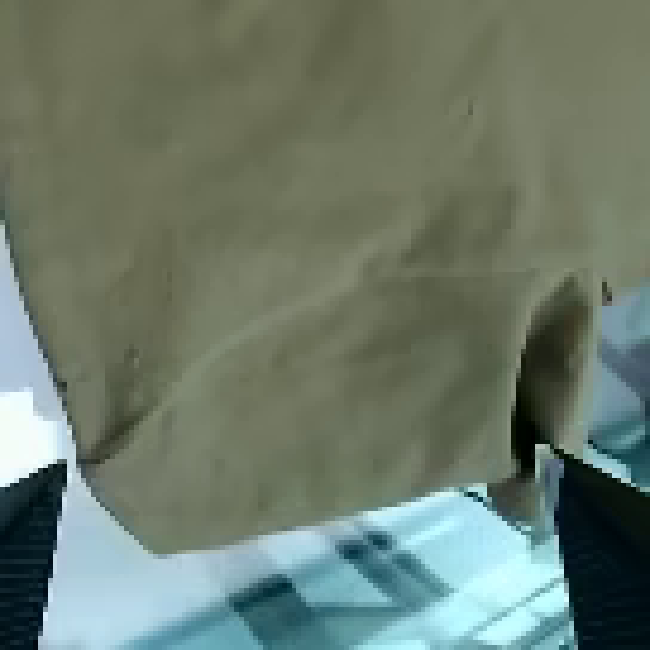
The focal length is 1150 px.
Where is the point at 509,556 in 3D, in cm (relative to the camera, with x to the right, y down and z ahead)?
(8.0, 10.1, 50.3)

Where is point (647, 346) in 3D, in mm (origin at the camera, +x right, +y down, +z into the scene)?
(143, 10, 511)

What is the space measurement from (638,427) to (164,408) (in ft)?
1.060

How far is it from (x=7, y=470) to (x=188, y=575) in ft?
0.307

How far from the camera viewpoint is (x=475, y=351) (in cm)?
38.8

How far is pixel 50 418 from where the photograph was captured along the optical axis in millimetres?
279

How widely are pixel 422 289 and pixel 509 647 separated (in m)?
0.259

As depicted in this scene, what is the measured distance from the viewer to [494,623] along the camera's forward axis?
1.735ft

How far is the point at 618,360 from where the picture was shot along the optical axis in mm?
500

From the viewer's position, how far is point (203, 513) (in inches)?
13.27

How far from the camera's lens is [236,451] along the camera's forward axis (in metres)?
0.333

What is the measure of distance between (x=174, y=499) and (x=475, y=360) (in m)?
0.118

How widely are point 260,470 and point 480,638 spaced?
224 mm

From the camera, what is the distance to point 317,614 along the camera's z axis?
41.6 cm

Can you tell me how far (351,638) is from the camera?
1.448 ft

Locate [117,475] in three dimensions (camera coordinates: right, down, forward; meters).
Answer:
(-0.055, 0.040, 0.302)

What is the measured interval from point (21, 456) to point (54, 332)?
35 millimetres

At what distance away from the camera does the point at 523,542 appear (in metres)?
0.507
